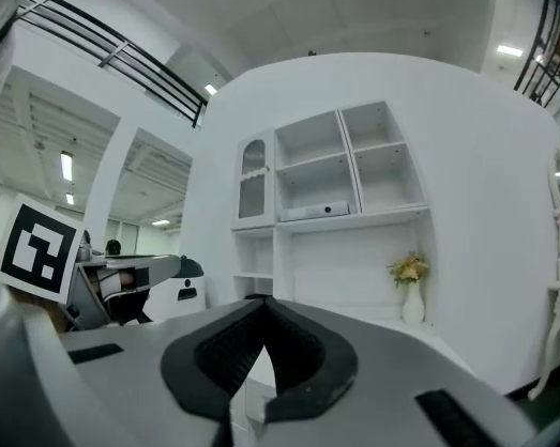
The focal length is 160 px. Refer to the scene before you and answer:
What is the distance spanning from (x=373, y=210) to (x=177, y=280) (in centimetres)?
113.6

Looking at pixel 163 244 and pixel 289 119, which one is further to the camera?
pixel 163 244

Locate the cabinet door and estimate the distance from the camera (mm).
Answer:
(253, 182), 936 mm

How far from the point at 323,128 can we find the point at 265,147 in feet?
1.312

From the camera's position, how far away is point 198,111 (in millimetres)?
2166

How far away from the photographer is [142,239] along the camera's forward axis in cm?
496.1

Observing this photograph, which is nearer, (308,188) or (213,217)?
(308,188)

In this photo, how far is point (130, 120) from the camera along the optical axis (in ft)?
3.584

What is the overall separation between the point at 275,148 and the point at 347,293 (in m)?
0.934

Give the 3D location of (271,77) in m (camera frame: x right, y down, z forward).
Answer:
(-0.068, -1.806, 1.592)

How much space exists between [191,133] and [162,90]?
94.2cm

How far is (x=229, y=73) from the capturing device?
274.7 centimetres

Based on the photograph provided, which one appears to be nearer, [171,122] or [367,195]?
[367,195]

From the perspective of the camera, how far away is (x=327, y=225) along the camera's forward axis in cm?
79.0

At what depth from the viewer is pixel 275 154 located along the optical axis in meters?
0.922

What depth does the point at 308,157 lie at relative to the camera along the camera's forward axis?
3.566ft

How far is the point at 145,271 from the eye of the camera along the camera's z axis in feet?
0.434

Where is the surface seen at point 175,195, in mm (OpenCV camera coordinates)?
(-2360, -641, 3195)
